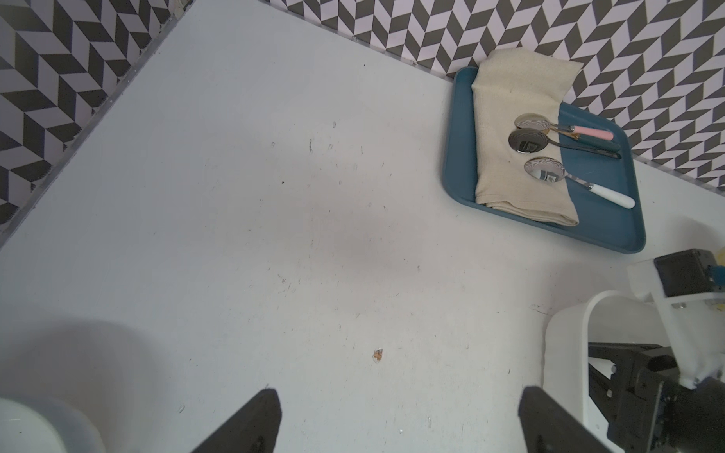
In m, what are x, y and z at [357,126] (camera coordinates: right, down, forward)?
(-0.004, -0.124, 0.357)

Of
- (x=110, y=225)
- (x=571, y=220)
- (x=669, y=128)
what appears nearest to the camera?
(x=110, y=225)

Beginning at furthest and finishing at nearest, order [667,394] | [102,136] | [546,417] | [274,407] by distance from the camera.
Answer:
[102,136], [667,394], [274,407], [546,417]

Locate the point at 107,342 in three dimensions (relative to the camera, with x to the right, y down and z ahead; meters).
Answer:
(-0.216, 0.092, 0.232)

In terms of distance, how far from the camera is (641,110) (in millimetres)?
394

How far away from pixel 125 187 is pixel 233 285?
0.148 m

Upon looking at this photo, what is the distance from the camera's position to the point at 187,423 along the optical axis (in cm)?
21.8

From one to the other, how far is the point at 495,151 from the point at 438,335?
0.238 meters

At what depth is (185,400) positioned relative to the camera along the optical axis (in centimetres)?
22.4

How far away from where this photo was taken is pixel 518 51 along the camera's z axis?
36.5 cm

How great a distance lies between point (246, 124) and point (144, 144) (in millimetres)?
106

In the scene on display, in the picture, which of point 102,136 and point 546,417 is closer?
point 546,417

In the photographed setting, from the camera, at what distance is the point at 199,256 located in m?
0.268

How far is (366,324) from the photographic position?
26.7 cm

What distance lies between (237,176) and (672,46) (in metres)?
0.573

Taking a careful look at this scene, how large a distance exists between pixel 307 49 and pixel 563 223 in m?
0.422

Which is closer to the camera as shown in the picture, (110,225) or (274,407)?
(274,407)

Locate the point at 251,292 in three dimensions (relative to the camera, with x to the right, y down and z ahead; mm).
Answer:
(-108, 61, 262)

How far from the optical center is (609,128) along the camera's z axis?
1.386ft

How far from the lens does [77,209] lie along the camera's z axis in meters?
0.268

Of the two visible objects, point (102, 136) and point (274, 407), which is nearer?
point (274, 407)

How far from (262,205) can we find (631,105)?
56.3 centimetres

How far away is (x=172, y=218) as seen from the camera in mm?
277
